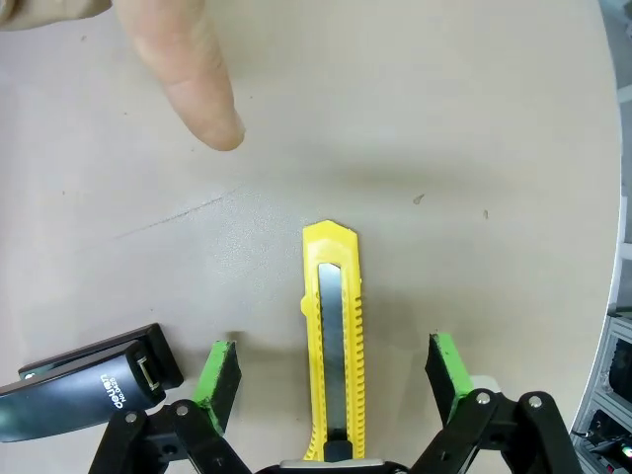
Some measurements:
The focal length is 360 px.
<question>Order the spot at pixel column 191, row 420 and the yellow knife at column 333, row 297 by distance to the camera: which is closest?</question>
<answer>spot at pixel column 191, row 420</answer>
<question>Find the distance between the spot at pixel column 422, row 377 and the camera. [mm] A rough figure will do. Leave out the unit.</question>
<answer>161</answer>
<question>Say the depth of the spot at pixel column 455, row 15. [mm] A rough figure will do. Leave out the unit.</question>
<answer>142</answer>
<question>How far does the camera sit from the spot at pixel column 413, row 417, in mm? A rough figure will do. Leave out the unit.</question>
<answer>163</answer>
